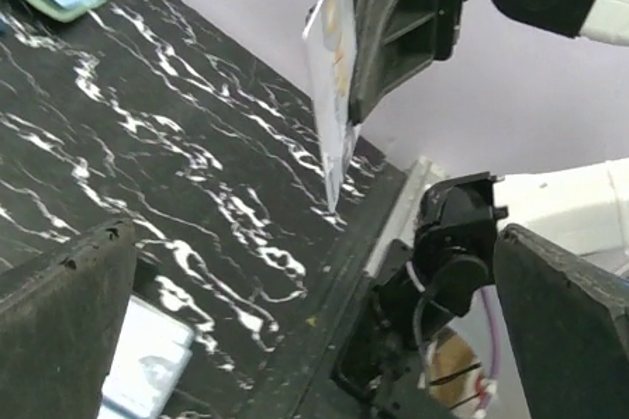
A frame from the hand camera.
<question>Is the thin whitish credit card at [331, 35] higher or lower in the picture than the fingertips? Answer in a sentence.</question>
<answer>In the picture, the thin whitish credit card at [331, 35] appears higher than the fingertips.</answer>
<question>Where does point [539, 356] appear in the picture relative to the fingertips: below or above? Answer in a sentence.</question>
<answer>Point [539, 356] appears below the fingertips in the picture.</answer>
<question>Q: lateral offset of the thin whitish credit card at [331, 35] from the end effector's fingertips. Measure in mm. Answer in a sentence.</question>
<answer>The lateral shift required before the jaws line up with the thin whitish credit card at [331, 35] is 5 millimetres to the right.</answer>
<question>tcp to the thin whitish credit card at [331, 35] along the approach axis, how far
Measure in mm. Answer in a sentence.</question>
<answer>Counting only the direction the gripper points, the thin whitish credit card at [331, 35] is ahead of the jaw tips by 81 millimetres.</answer>
